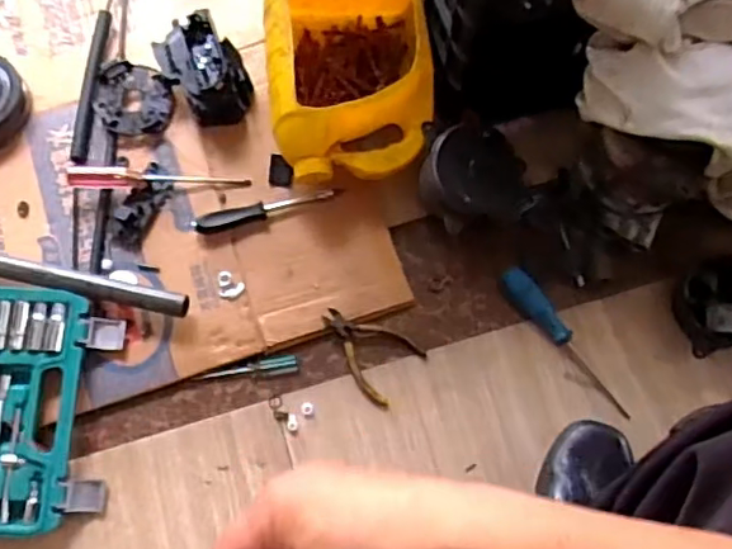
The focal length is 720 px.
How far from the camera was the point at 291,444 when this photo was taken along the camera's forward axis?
77.0 cm

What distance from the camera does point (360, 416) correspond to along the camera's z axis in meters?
0.779

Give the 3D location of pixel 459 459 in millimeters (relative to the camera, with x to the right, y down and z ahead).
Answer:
(100, 198, 767)

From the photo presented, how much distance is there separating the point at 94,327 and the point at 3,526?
215mm

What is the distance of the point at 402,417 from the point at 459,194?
9.66 inches

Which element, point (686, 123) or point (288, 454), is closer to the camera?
point (686, 123)

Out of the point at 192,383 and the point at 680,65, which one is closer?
the point at 680,65

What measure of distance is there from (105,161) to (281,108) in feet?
0.780

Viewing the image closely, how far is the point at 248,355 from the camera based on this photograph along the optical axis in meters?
0.782

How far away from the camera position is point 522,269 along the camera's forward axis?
2.666 ft

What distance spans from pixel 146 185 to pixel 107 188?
0.154ft

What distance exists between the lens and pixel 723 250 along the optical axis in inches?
31.70

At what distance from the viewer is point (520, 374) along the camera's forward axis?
786mm

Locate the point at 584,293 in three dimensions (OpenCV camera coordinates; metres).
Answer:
(0.241, 0.022, 0.800)

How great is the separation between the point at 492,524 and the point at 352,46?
2.243 feet

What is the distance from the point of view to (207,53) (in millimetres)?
817

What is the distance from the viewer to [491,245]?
2.677ft

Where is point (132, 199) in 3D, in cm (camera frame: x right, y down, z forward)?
(-26.5, -8.4, 82.3)

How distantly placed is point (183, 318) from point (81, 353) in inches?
4.30

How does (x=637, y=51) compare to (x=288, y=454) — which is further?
(x=288, y=454)

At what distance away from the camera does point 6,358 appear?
76.0 cm
